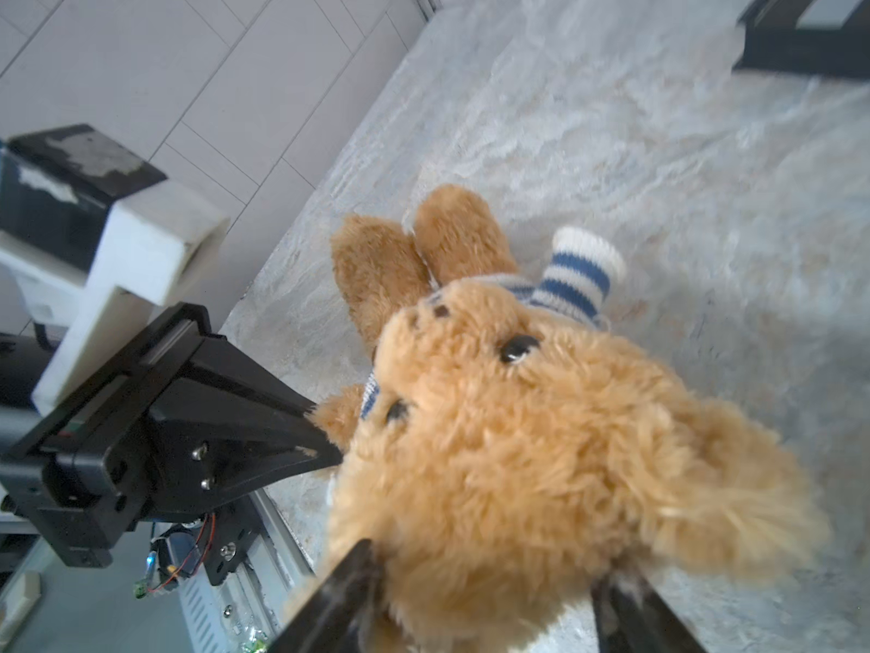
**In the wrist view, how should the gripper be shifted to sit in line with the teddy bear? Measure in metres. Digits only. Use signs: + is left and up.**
(-0.017, 0.025)

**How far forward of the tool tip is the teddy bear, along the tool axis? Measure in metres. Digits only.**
0.006

